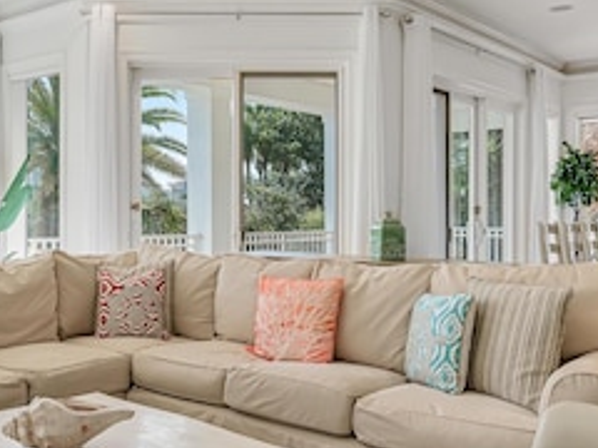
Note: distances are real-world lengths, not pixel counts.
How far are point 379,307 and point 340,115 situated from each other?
2.72 m

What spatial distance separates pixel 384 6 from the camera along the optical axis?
5.76m

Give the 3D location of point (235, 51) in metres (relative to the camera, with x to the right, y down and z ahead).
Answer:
(-0.52, -1.34, 5.62)

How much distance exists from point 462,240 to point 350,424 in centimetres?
489

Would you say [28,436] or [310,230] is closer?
[28,436]

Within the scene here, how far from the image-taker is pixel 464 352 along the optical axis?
3032 millimetres

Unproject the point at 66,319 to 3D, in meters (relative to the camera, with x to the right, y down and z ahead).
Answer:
(-1.27, 0.52, 3.82)

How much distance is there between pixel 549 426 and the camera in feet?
7.61

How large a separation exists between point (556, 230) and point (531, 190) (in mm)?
1559

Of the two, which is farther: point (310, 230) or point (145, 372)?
point (310, 230)

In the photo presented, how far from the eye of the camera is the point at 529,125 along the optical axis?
8.38 m

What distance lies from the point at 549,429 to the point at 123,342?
7.01 ft

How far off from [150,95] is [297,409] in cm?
358

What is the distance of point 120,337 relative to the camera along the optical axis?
3.80m

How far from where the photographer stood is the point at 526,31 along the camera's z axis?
7.57 metres

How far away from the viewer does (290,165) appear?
5.91 meters

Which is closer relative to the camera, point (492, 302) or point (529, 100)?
point (492, 302)

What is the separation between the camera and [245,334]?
3.76 meters

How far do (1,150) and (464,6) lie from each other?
4.20 meters

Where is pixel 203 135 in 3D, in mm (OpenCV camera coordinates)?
(-833, -747, 6099)

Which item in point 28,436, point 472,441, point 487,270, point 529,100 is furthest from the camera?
point 529,100

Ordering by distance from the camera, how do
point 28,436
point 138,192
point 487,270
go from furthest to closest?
1. point 138,192
2. point 487,270
3. point 28,436

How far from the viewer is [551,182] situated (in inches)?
331
